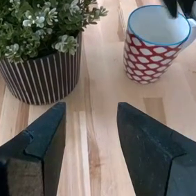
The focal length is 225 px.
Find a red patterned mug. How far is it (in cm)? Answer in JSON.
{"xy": [154, 45], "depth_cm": 28.7}
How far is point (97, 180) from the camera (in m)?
0.292
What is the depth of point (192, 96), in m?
0.363
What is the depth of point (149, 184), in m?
0.072
